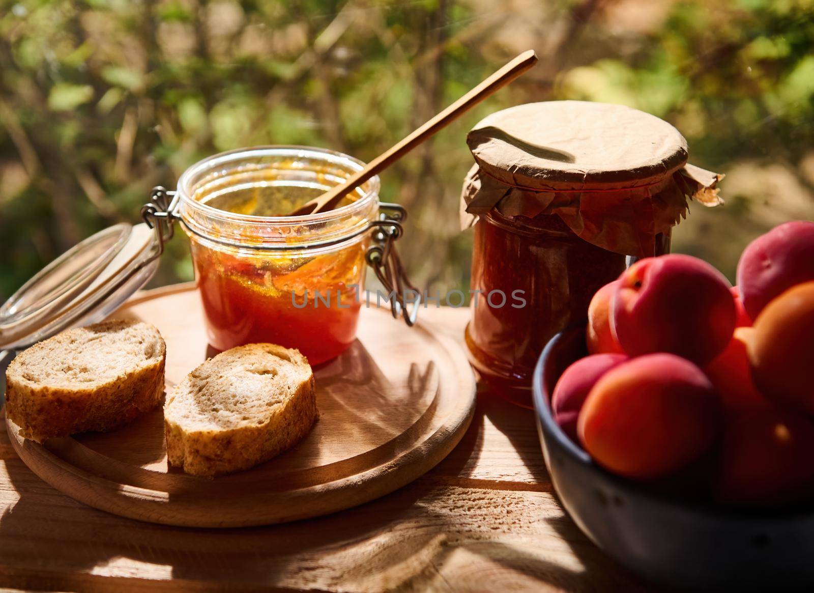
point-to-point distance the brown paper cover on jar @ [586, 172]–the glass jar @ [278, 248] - 14.0 centimeters
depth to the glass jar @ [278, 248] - 50.1 centimeters
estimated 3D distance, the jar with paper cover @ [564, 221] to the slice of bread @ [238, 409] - 14.9 centimeters
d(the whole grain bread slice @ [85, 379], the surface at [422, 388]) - 14.4 centimeters
